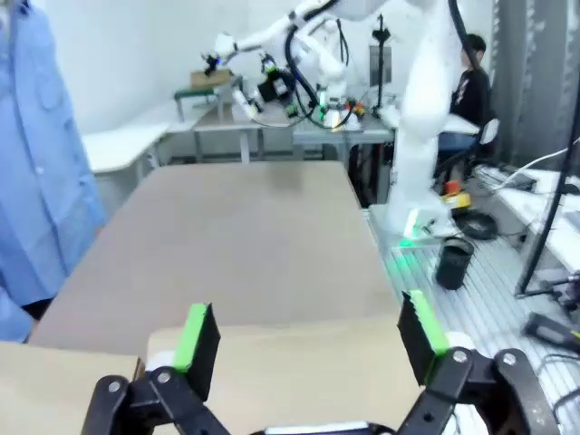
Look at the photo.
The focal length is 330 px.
Q: depth from camera for the surface at [529, 275]
Give it in cm.
A: 50.0 centimeters
Q: Distance of the surface at [553, 146] from the lens? Give it in cm.
A: 223.2 centimeters
Q: ok so the surface at [358, 120] and the surface at [370, 103], which one is further away from the camera in this shot
A: the surface at [370, 103]
Q: Measure how far the surface at [26, 160] and the surface at [370, 103] are from each other. Give it in cm.
A: 235.8 centimeters
Q: Is the surface at [490, 369] or is the surface at [26, 160] the farther one from the camera?
A: the surface at [26, 160]
Q: Estimate the camera's range to the surface at [256, 295]. Give it in cm.
A: 50.7 centimeters
Q: how far apart the surface at [529, 275] and the surface at [490, 369]
Give it in cm.
A: 57.3 centimeters
